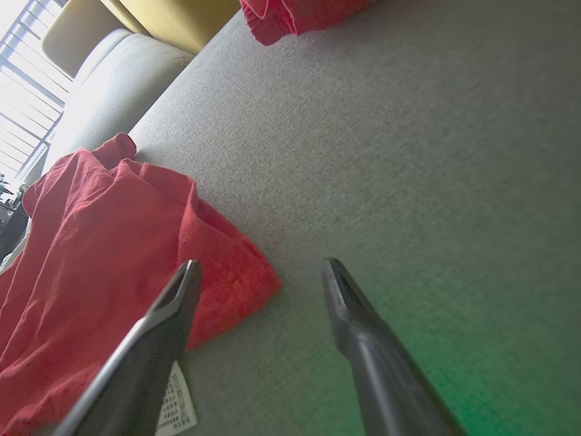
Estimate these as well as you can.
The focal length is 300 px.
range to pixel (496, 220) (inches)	3.7
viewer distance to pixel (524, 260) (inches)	3.4
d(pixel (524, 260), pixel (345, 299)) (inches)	2.0
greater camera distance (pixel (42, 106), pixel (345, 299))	pixel (42, 106)
